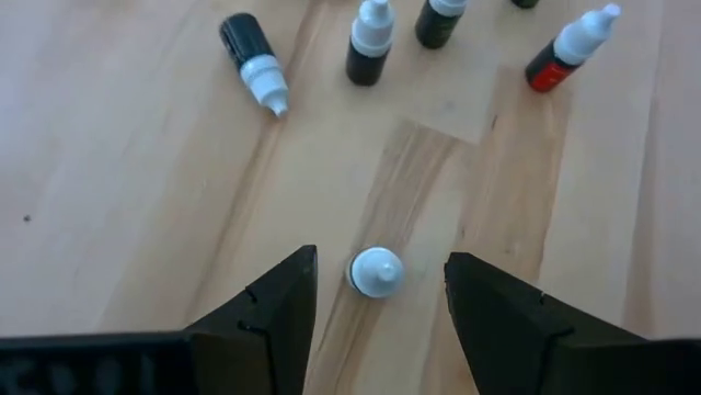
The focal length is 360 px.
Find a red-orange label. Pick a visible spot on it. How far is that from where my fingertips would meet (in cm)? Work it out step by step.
Where the fingertips would meet: at (386, 263), depth: about 11.0 cm
Red-orange label: at (551, 76), depth: about 17.2 cm
Forward = object depth - fingertip depth = 17.2 - 11.0 = 6.2 cm
Right of the fingertips: about 8.7 cm
Down from the fingertips: about -8.0 cm
Straight-line distance = sqrt(forward^2 + right^2 + down^2) = sqrt(6.2^2 + 8.7^2 + (-8.0)^2) = 13.3 cm
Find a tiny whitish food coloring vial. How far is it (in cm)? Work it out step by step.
Location: (244, 40)
Opposite edges: (240, 74), (274, 56)
Size in the image = sqrt((274 - 240)^2 + (74 - 56)^2) = 38 px
Real size: about 1.7 cm
Distance = focal length * real size / size in the image = 360 * 1.7 / 38 = 16.1 cm
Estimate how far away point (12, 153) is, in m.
0.151
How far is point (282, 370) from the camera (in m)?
0.068
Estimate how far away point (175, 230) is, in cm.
15.1
